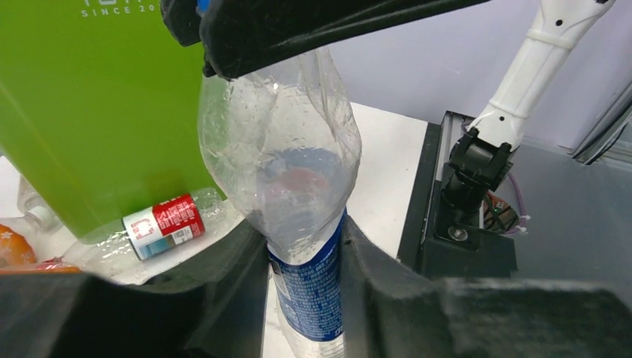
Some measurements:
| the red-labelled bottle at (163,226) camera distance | 419 mm. |
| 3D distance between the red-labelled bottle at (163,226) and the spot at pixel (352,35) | 406 mm. |
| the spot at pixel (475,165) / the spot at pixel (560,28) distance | 189 mm. |
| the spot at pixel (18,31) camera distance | 260 mm. |
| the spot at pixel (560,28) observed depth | 362 mm. |
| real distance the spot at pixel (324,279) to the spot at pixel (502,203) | 572 mm. |
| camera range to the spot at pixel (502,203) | 582 mm. |
